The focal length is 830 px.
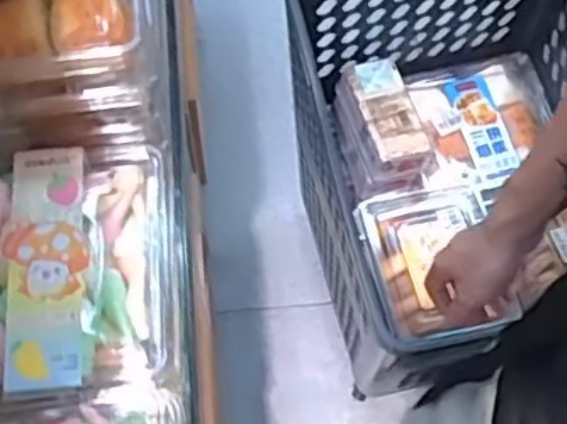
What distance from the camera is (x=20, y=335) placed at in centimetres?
64.4

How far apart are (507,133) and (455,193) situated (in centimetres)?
11.7

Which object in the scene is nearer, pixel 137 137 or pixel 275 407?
pixel 137 137

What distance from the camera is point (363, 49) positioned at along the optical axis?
3.380 feet

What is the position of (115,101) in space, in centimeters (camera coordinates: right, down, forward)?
(-13.9, -9.1, 67.6)

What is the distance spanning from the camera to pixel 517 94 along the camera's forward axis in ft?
3.58

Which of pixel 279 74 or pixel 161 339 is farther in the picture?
pixel 279 74

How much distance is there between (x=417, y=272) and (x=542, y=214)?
1.328ft

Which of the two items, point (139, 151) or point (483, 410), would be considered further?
point (139, 151)

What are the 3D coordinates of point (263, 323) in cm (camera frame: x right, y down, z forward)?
(-3.1, 17.3, 128.7)

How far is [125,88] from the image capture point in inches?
26.05

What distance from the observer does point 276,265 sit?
1.30 metres

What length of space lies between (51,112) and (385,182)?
1.532 feet

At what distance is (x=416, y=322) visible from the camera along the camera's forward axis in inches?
36.23

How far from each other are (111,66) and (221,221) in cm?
70.4

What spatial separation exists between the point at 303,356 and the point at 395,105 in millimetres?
461

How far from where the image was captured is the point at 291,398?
1.26 m

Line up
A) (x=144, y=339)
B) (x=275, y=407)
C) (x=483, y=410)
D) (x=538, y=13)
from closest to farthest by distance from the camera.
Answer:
1. (x=483, y=410)
2. (x=144, y=339)
3. (x=538, y=13)
4. (x=275, y=407)

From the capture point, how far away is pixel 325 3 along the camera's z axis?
0.94 metres

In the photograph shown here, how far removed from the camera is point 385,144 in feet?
3.20

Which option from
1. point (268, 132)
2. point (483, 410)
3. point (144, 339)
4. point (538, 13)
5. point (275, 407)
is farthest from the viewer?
point (268, 132)

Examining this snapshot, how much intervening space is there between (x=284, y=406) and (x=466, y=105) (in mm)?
520

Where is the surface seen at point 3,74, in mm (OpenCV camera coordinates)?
(-214, -105, 621)
